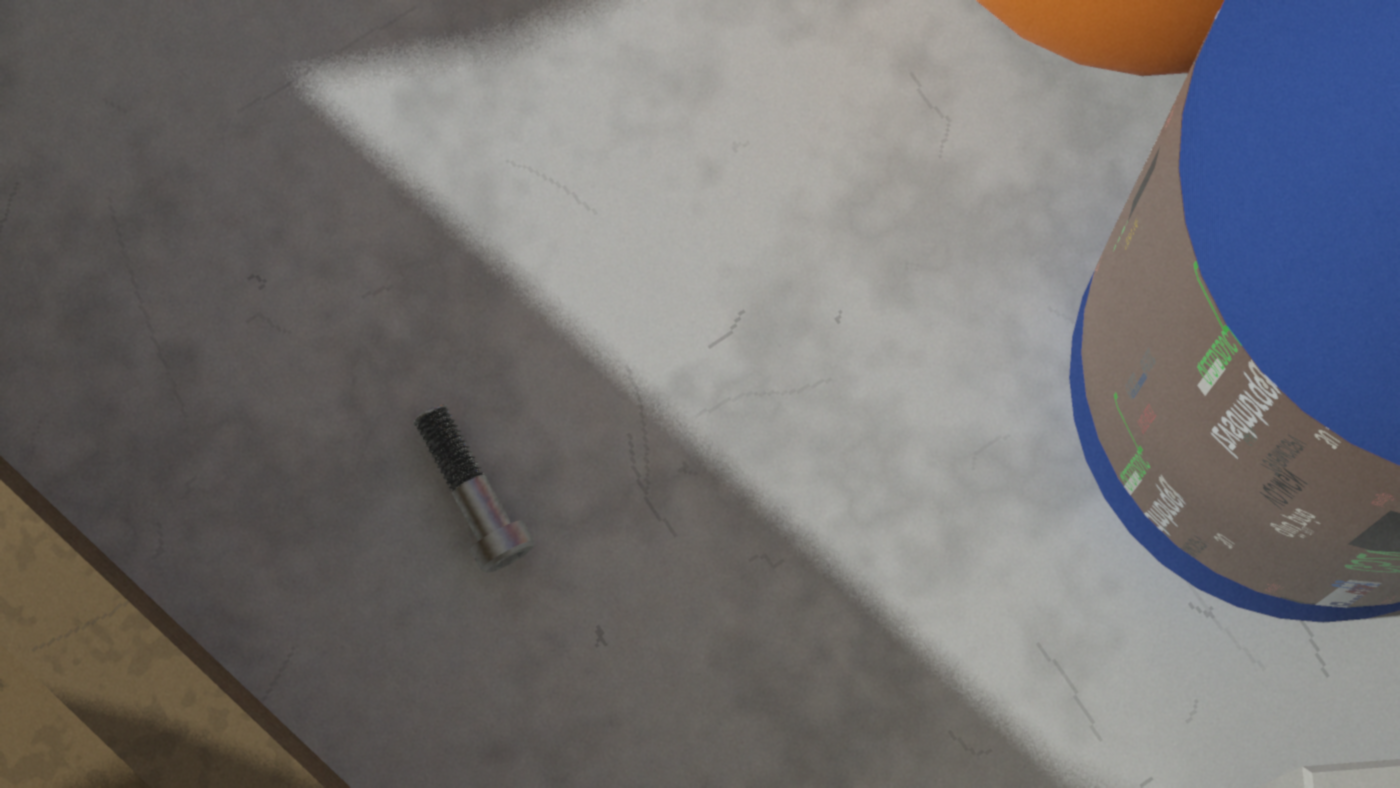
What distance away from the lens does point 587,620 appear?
393 mm

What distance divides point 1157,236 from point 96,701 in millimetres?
120

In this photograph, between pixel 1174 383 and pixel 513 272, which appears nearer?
pixel 1174 383

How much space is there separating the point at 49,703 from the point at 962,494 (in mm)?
119

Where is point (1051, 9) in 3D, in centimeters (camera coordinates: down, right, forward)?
(-4.6, 4.2, 37.1)

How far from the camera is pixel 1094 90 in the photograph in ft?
1.336

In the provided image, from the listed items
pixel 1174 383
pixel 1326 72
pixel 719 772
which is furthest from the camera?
pixel 719 772

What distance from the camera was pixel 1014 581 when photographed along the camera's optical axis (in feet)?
1.292

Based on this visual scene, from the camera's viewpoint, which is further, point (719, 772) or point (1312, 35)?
point (719, 772)

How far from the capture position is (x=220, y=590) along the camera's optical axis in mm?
394

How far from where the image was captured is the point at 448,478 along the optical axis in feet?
1.286

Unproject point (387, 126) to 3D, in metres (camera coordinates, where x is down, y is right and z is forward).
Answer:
(-0.035, -0.041, 0.407)

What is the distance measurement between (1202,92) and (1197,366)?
3.8 centimetres

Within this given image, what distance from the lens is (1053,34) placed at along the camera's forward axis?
14.84 inches

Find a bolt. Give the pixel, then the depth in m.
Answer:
(473, 493), 0.390 m

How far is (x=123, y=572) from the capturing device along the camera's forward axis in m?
0.393

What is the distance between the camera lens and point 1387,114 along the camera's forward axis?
0.870ft

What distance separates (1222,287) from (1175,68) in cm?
9.0
